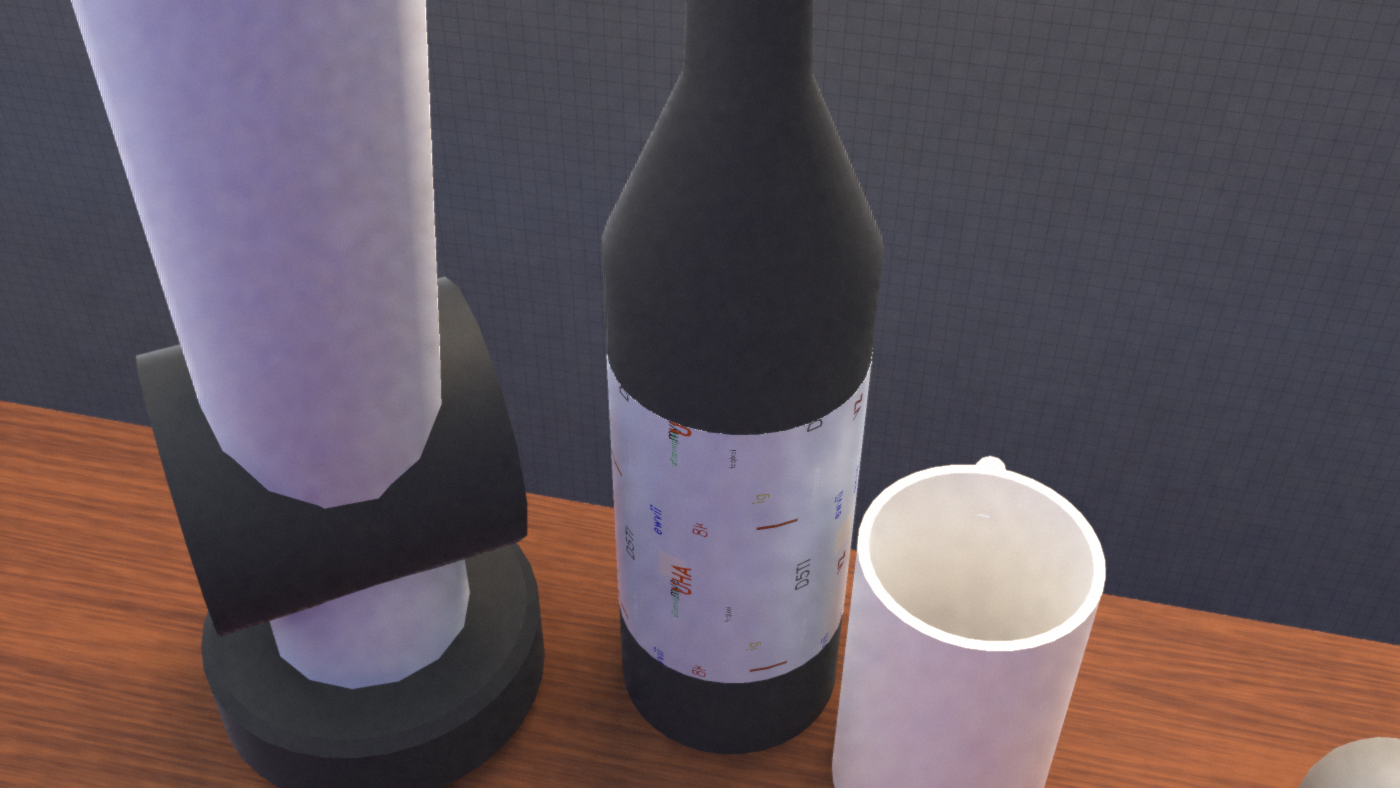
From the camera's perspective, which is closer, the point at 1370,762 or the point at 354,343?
the point at 354,343

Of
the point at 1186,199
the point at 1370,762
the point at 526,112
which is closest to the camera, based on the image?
the point at 1370,762

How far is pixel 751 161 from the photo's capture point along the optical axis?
35.3cm

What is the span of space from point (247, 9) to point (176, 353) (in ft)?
0.64

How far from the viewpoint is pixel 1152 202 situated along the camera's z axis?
681 mm

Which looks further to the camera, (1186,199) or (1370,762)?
(1186,199)

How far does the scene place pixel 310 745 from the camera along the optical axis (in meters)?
0.46

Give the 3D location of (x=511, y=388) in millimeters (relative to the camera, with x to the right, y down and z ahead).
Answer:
(-111, -3, 860)

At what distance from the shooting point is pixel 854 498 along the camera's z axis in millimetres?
447

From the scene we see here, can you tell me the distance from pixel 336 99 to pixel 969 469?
0.23m

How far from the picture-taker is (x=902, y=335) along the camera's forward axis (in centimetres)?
76.7

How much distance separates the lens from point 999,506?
17.46 inches

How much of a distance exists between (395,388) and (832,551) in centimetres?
14.7

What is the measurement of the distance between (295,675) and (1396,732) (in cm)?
37.1

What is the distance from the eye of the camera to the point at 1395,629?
0.83m

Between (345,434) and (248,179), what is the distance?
0.342 ft

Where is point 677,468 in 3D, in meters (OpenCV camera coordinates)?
(-0.006, 0.021, 0.407)

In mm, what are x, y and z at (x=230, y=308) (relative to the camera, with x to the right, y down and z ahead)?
(-103, -19, 323)

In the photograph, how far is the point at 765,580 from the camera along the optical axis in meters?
0.43

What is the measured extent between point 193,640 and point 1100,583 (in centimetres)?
31.9

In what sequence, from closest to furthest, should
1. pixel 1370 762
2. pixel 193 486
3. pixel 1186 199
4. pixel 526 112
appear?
pixel 193 486 < pixel 1370 762 < pixel 1186 199 < pixel 526 112

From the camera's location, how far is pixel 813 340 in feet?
1.23

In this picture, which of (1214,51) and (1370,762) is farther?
(1214,51)
